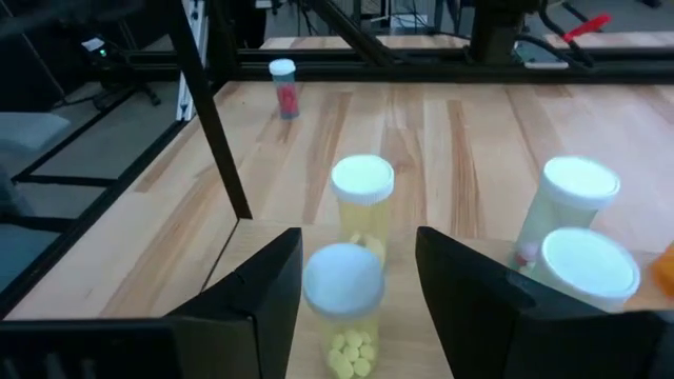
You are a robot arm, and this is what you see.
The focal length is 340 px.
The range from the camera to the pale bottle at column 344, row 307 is 10 cm.
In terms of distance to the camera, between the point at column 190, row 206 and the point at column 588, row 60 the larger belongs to the point at column 588, row 60.
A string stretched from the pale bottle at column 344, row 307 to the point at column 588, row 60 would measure 46 cm.
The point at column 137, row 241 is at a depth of 27 cm.
